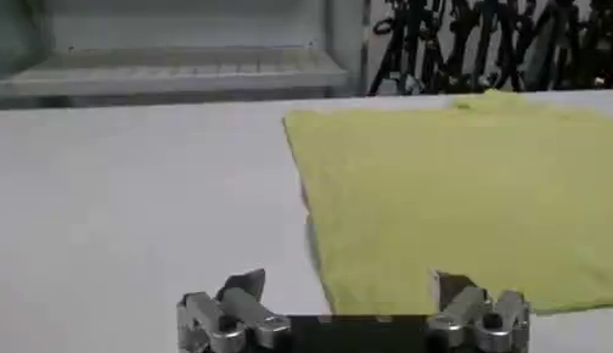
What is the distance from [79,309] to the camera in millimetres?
265

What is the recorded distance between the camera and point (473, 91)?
1.34 m

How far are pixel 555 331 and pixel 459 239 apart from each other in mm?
102

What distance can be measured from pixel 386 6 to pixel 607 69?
0.80 m

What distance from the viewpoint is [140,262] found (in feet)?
1.01

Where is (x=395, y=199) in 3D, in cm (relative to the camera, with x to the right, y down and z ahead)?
(8.8, 2.2, 38.8)

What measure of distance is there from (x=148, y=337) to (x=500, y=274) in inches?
9.62

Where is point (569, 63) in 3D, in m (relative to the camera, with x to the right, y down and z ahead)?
(0.937, -0.400, 1.381)

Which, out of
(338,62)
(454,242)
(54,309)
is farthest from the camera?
(338,62)

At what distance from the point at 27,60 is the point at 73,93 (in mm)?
322

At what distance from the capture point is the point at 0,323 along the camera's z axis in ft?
0.84

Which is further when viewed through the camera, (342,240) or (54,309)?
(342,240)

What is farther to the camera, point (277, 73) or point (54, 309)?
point (277, 73)

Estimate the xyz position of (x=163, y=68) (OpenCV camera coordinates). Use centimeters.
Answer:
(-40.1, -30.3, 115.0)

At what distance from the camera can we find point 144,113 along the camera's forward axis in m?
0.61

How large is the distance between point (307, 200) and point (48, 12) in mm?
1333

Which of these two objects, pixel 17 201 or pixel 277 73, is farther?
pixel 277 73

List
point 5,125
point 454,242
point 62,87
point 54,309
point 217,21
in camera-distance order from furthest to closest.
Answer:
1. point 217,21
2. point 62,87
3. point 5,125
4. point 454,242
5. point 54,309

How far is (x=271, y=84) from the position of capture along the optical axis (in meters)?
1.10

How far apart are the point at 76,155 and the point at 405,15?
1.09 metres

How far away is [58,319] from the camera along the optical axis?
10.11 inches

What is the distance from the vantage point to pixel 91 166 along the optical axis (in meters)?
0.46

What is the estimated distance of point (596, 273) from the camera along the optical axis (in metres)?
0.29
